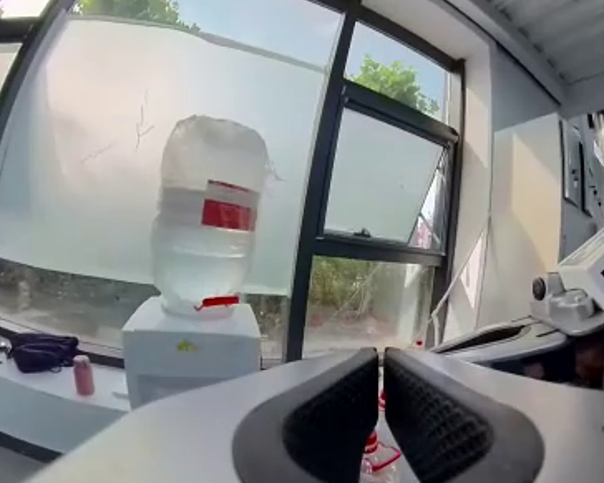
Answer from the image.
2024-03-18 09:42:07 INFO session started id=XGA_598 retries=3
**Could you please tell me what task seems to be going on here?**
The gripper seems to be reaching toward a clear plastic item with red parts, perhaps to pick it up.

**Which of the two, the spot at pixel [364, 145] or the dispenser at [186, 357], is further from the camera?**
the spot at pixel [364, 145]

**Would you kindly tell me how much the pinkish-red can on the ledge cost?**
I can't tell from the photo.

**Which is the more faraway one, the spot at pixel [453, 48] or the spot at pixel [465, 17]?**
the spot at pixel [453, 48]

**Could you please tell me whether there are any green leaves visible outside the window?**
Yes, there are.

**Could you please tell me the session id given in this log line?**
XGA_598

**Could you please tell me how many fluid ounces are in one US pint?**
There are 16 US fluid ounces in one US pint.

